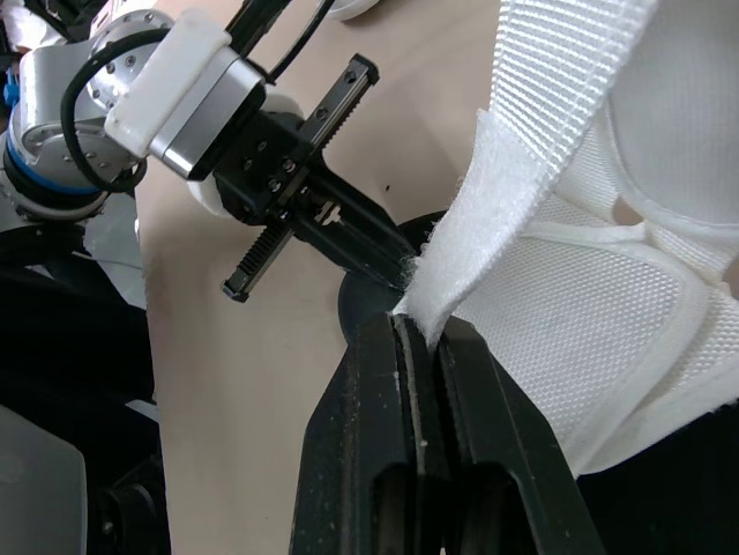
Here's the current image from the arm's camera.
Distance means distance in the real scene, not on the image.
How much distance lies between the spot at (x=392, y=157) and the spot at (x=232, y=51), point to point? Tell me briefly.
12.2 centimetres
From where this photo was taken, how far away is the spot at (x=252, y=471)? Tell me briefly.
Depth: 21.9 centimetres.
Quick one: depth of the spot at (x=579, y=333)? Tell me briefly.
Approximately 14.1 centimetres.
